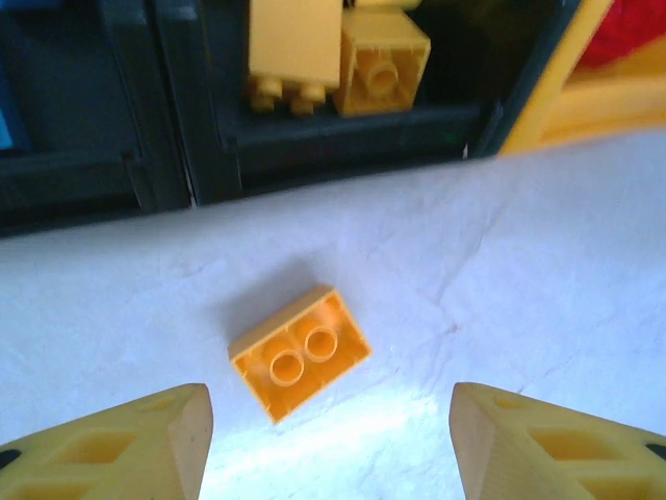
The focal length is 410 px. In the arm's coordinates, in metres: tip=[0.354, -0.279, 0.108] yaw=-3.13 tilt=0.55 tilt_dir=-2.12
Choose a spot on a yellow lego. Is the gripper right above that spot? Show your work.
Yellow lego: pixel (287, 358)
Going straight down, the gripper lands at: (275, 344)
Gap right in the image ≈ 0.005 m
Gap up in the image ≈ -0.006 m
Image right, in the arm's axes = (cos(yaw), sin(yaw)) = (cos(-3.13), sin(-3.13)) = (-1.000, -0.012)
Image up, in the arm's axes = (-sin(yaw), cos(yaw)) = (0.012, -1.000)
Move = gap right × image right + gap up × image up = 0.005 × (-1.000, -0.012) + (-0.006) × (0.012, -1.000) = (-0.005, 0.006) m
Goal = tip + move = (0.354, -0.279) + (-0.005, 0.006) = (0.349, -0.273) m
Length of the move = √((-0.005)² + 0.006²) = 0.008 m
Lined up (within 0.02 m)? 0.008 < 0.02, so yes
